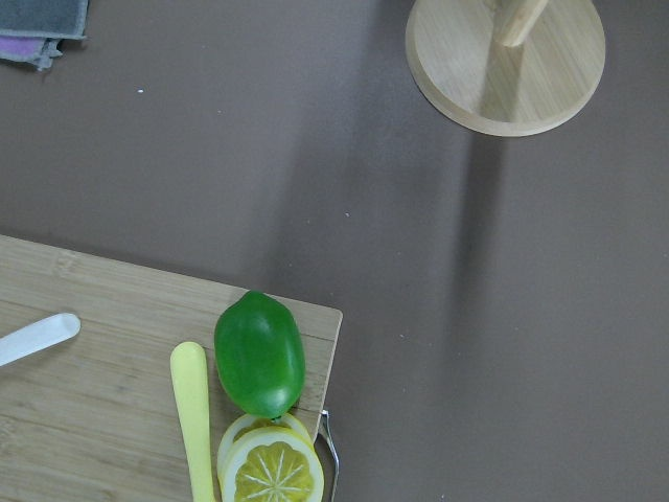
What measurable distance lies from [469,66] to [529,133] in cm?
6.6

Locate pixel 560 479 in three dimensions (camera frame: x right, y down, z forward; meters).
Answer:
(0.143, 0.146, 0.306)

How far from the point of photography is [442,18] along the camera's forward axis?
14.30 inches

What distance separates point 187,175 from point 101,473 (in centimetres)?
20.1

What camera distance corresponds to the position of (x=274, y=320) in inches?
10.66

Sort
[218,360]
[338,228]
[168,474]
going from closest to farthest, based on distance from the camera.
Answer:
[218,360] < [168,474] < [338,228]

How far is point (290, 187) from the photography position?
34.8 centimetres

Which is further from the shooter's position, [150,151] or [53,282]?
[150,151]

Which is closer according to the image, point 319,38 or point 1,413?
point 1,413

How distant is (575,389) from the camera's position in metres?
0.32

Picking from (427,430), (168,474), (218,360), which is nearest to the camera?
(218,360)

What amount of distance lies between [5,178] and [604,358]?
17.23 inches

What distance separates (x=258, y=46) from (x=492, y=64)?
177 millimetres

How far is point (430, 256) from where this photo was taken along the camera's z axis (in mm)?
337

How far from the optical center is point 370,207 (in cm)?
34.5

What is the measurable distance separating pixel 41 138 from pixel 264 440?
10.70 inches

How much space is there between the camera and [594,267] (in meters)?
0.34

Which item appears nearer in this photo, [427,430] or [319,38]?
[427,430]

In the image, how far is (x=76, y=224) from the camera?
1.120 feet

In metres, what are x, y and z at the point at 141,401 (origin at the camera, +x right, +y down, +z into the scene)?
(-0.121, 0.094, 0.300)

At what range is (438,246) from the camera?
1.112 ft

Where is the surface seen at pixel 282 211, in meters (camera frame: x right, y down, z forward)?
(-0.038, -0.027, 0.344)

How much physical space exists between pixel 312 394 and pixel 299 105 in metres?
0.21
